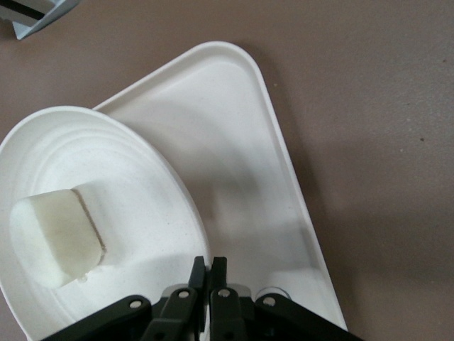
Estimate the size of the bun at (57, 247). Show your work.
Actual span ~ 5.7 cm
Edges: (37, 194), (71, 281)
Span in the image = sqrt((71 - 37)**2 + (281 - 194)**2) = 93 px
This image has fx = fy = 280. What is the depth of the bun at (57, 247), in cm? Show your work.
Depth = focal length * actual span / span in the image = 280 * 5.7 / 93 = 17.2 cm
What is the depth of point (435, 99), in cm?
13.1
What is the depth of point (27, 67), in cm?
24.2
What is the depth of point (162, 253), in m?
0.176
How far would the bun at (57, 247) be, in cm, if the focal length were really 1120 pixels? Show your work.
Depth = focal length * actual span / span in the image = 1120 * 5.7 / 93 = 68.6 cm
